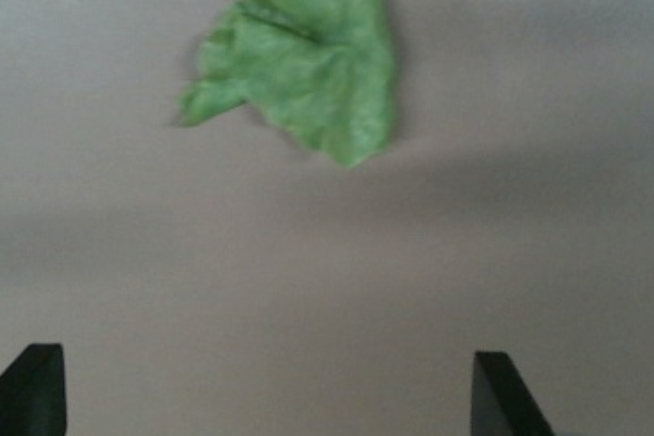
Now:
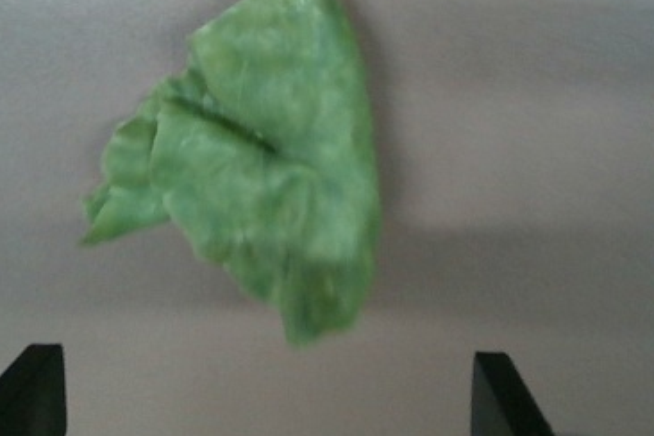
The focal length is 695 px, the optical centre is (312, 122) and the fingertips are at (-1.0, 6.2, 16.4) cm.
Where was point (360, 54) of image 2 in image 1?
out of view
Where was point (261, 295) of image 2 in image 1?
[316, 146]
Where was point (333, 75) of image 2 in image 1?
out of view
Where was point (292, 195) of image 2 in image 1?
[335, 67]
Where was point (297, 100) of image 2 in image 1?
[334, 2]
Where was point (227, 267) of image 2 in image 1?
[291, 128]
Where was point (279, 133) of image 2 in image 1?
[322, 27]
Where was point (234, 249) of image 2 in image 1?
[296, 112]
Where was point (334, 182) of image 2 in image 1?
[365, 52]
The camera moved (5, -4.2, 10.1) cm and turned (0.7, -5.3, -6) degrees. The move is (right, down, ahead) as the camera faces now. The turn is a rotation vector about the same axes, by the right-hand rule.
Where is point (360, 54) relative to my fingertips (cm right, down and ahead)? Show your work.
Match in image 1: out of view, so can't triangulate
Estimated depth ≈ 22.0 cm
Right of the camera = (x - centre x) * depth / focal length = (360 - 312) * 22.0 / 695 = 1.5 cm
Down from the camera = (y - centre y) * depth / focal length = (54 - 122) * 22.0 / 695 = -2.2 cm
Offset = (right, down, depth) - fingertips = (1.5, -2.2, 22.0) - (-1.0, 6.2, 16.4) = (2.5, -8.4, 5.6) cm
Between the fingers? no
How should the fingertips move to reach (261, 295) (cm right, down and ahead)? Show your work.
Match in image 1: (316, 146)
Lens distortion: small
With the camera's turn undone = (316, 146) rotated by (-0.7, 5.3, 6) degrees = (377, 158)
Parallax in y = 158 - 295 = -137 px
Pixels from centre = 158 - 122 = 36 px
Depth = (focal length * move down - pixels from centre * move ahead) / parallax = (695 * (-4.2) - 36 * 10.1) / (-137) = (-2919 - 363.6) / (-137) = -3282.6 / (-137) = 24.0 cm
Right of the camera = (x - centre x) * depth / focal length = (261 - 312) * 24.0 / 695 = -1.8 cm
Down from the camera = (y - centre y) * depth / focal length = (295 - 122) * 24.0 / 695 = 6.0 cm
Offset = (right, down, depth) - fingertips = (-1.8, 6.0, 24.0) - (-1.0, 6.2, 16.4) = (-0.8, -0.2, 7.6) cm
Between the fingers? no
